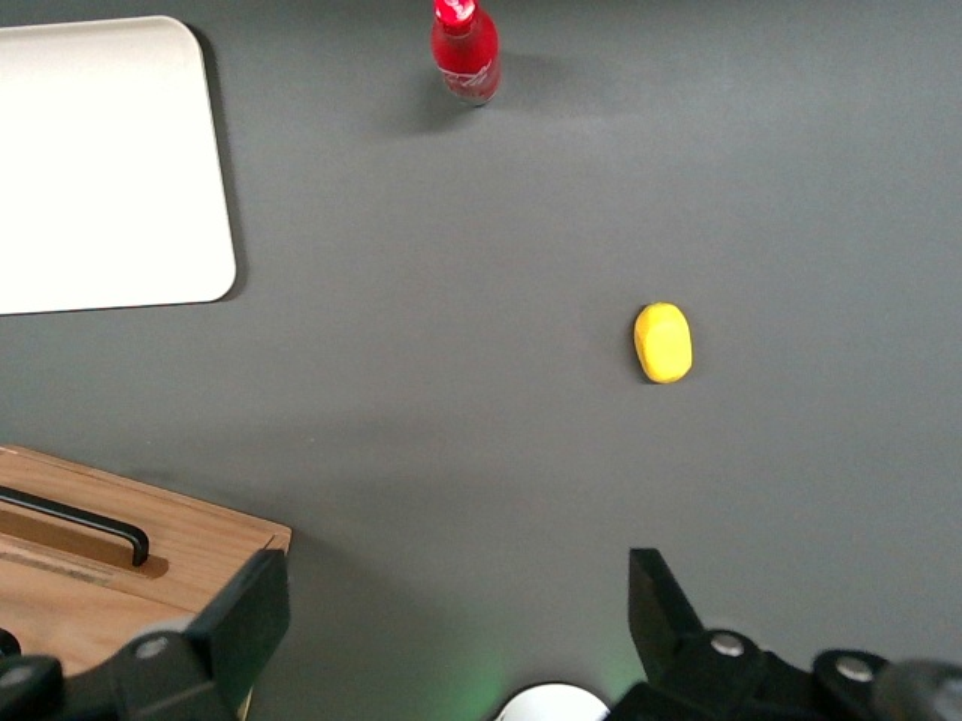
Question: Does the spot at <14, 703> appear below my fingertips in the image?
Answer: yes

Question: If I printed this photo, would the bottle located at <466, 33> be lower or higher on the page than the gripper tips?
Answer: higher

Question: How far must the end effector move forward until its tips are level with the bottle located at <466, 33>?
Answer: 10.5 in

